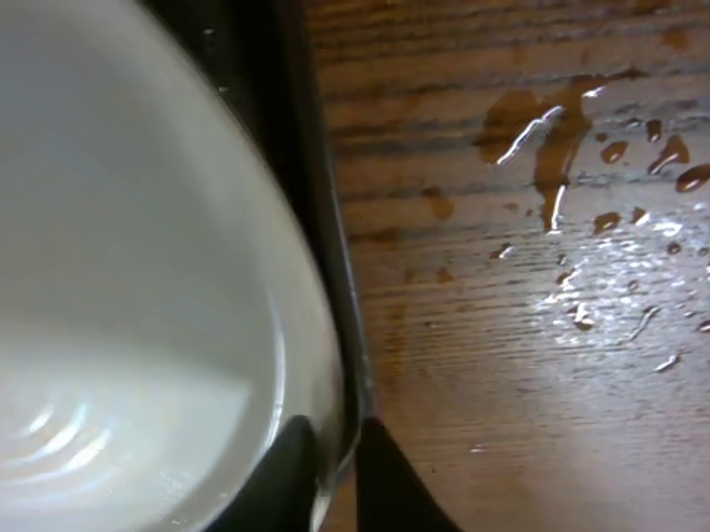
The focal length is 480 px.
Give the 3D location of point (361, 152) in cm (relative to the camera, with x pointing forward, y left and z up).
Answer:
(9.6, -0.1, 2.3)

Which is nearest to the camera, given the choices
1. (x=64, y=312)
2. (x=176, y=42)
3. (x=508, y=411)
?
(x=176, y=42)

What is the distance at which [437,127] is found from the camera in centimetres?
9.4

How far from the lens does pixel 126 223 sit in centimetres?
9.7

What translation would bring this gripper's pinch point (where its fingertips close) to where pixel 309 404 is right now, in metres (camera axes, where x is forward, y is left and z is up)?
(0.019, 0.006, 0.002)

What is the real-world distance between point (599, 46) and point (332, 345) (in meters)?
0.079

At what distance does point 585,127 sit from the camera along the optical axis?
3.70 inches

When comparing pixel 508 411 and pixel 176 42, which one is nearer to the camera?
pixel 176 42

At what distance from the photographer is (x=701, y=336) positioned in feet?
0.391

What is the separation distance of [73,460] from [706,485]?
0.182 m

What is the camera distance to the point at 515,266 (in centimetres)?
10.9

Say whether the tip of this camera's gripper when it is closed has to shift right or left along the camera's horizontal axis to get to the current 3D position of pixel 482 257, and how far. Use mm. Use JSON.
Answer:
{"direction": "right", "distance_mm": 33}

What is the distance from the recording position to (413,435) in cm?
13.6

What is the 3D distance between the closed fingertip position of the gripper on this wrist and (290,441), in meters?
0.017

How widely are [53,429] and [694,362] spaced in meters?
0.164

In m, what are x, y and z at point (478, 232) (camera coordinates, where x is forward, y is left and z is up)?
(0.105, -0.027, 0.007)

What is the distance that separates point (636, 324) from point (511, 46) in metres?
0.073

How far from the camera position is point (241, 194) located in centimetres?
9.5

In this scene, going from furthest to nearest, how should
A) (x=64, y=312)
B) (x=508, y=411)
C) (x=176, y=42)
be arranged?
(x=508, y=411) → (x=64, y=312) → (x=176, y=42)

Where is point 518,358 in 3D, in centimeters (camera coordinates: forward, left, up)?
(12.2, -4.1, -2.3)

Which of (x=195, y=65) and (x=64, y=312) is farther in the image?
(x=64, y=312)

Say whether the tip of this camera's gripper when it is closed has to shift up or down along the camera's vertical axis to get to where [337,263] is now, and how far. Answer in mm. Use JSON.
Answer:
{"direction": "up", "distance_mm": 35}

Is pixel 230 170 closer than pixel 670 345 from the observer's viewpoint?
Yes

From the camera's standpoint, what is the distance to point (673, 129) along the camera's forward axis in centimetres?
9.4

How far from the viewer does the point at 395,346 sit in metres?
0.120

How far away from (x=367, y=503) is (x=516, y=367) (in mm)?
67

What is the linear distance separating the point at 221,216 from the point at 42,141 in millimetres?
37
